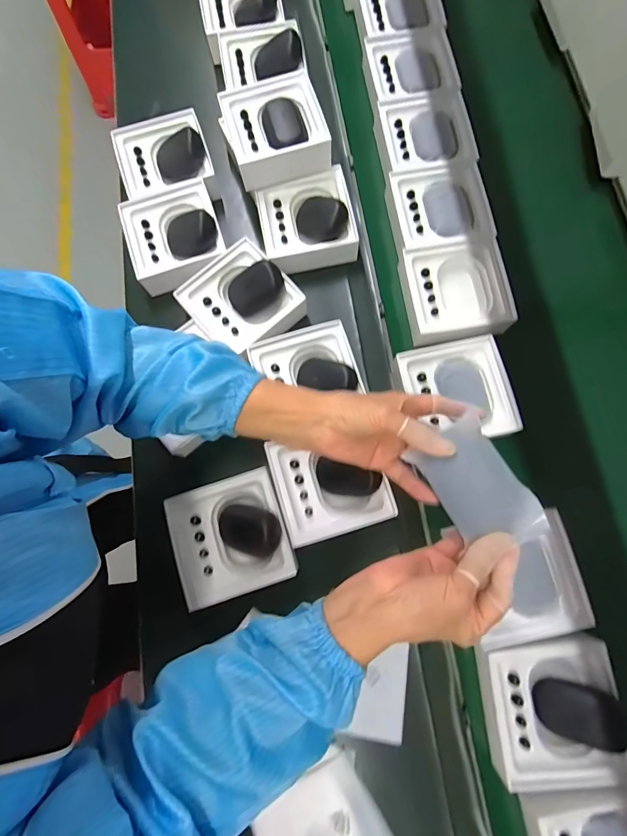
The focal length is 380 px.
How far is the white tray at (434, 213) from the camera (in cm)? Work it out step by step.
Edge pixels: (388, 215), (488, 200)
Actual span: about 15.5 cm
Span in pixels = sqrt((488 - 388)^2 + (215 - 200)^2) = 101 px
Depth = focal length * actual span / span in pixels = 380 * 15.5 / 101 = 58.3 cm
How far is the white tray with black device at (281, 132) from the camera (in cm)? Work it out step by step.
Edge pixels: (262, 82), (289, 181)
Actual span: about 15.5 cm
Span in pixels = sqrt((289 - 262)^2 + (181 - 82)^2) = 103 px
Depth = focal length * actual span / span in pixels = 380 * 15.5 / 103 = 57.2 cm
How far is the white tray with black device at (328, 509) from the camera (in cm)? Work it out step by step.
Edge pixels: (282, 514), (389, 482)
Actual span: about 14.2 cm
Span in pixels = sqrt((389 - 282)^2 + (514 - 482)^2) = 112 px
Depth = focal length * actual span / span in pixels = 380 * 14.2 / 112 = 48.2 cm
